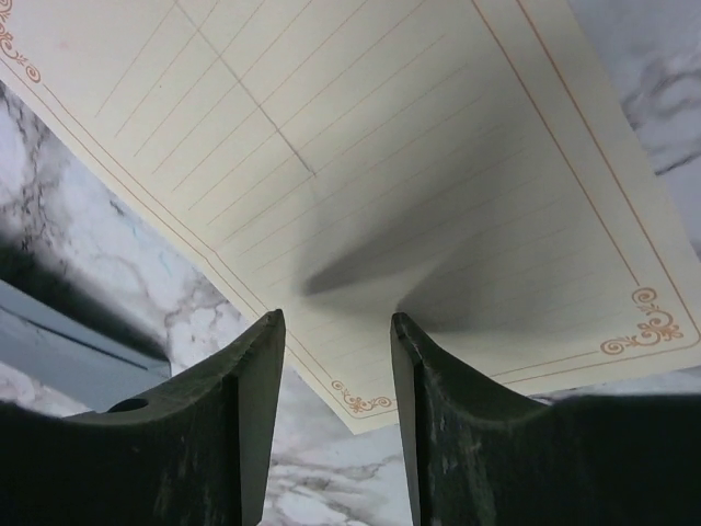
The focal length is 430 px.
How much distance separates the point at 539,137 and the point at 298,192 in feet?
0.229

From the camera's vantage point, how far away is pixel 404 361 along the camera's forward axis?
0.114 metres

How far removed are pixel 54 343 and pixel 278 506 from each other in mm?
182

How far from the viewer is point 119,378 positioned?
0.836 ft

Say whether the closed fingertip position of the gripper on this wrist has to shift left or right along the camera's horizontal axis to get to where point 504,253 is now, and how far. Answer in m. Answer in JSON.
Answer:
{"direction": "right", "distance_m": 0.049}

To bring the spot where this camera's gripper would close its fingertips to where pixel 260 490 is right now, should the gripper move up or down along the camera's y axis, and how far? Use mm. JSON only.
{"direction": "down", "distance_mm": 40}

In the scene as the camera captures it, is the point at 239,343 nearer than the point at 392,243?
Yes

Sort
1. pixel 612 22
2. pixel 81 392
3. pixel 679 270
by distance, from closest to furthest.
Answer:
pixel 612 22
pixel 679 270
pixel 81 392

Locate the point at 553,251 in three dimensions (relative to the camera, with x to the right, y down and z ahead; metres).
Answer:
(0.055, -0.004, 0.117)

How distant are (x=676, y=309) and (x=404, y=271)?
0.076 metres

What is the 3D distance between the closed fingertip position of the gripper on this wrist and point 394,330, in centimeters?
2.2

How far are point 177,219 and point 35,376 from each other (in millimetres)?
236

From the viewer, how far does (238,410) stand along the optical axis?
0.302 ft

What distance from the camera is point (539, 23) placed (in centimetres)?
8.8

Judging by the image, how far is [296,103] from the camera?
0.383 feet

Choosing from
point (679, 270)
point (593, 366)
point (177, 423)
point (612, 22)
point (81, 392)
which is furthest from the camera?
point (81, 392)

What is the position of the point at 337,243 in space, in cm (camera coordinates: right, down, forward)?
(-0.5, -0.7, 14.1)

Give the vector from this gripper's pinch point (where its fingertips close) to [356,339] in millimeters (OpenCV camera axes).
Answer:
(7, 9, 16)

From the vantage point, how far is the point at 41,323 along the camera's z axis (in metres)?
0.246

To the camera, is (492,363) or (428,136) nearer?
(428,136)

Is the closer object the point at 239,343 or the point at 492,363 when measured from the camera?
the point at 239,343

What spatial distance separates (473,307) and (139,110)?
12.4 centimetres

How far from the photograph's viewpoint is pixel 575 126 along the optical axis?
9.8 centimetres

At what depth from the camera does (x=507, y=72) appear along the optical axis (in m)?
0.096

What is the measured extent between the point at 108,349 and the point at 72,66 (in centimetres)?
15.8

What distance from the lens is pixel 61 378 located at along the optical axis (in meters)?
0.286

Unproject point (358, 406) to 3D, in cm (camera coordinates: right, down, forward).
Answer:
(0.2, 6.3, 19.2)
